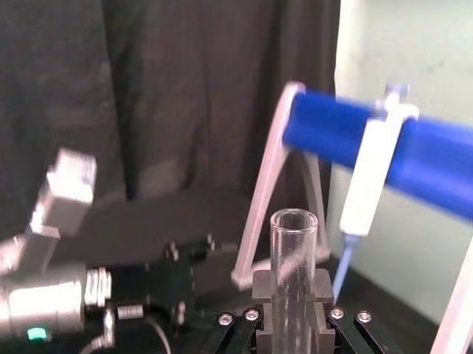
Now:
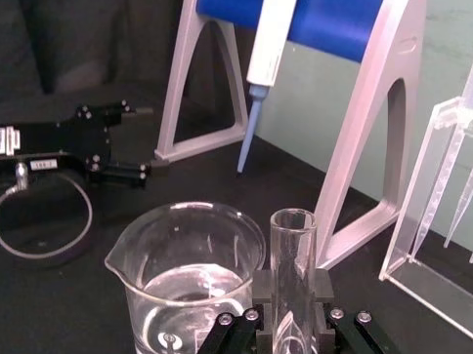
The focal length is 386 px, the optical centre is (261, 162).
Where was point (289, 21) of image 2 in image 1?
[387, 168]
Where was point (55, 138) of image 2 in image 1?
[143, 282]
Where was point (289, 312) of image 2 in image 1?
moved
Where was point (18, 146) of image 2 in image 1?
[108, 293]
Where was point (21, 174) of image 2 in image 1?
[109, 325]
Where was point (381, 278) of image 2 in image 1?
out of view
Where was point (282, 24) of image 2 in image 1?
[380, 172]
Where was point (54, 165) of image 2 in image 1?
[140, 312]
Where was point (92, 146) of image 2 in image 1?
[178, 293]
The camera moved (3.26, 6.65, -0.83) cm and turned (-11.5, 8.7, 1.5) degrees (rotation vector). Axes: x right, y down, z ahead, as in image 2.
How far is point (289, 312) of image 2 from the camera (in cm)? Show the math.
Same point in image 1: it moved, so can't triangulate
Depth ~ 14.3 cm
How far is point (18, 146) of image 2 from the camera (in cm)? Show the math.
Same point in image 1: (108, 293)
Lens distortion: small
Without the rotation = (108, 293) rotated by (11.5, -8.7, -1.5) degrees = (48, 222)
Shift in y = 222 - 146 = 76 px
Pixels from centre = 222 - 162 = 60 px
Depth = (focal length * move down - pixels from centre * move ahead) / shift = (386 * 6.65 - 60 * (-0.83)) / 76 = (2566.9 - (-49.8)) / 76 = 2616.7 / 76 = 34.4 cm
